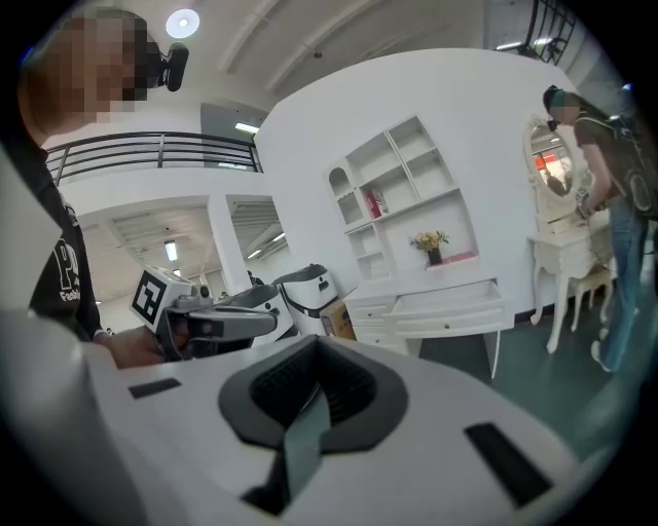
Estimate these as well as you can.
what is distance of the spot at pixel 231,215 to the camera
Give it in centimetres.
Around 259 centimeters
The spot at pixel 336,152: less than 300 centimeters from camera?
Yes
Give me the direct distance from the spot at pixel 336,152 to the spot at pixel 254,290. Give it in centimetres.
Around 162 centimeters
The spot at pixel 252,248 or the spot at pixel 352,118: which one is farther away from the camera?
The spot at pixel 252,248
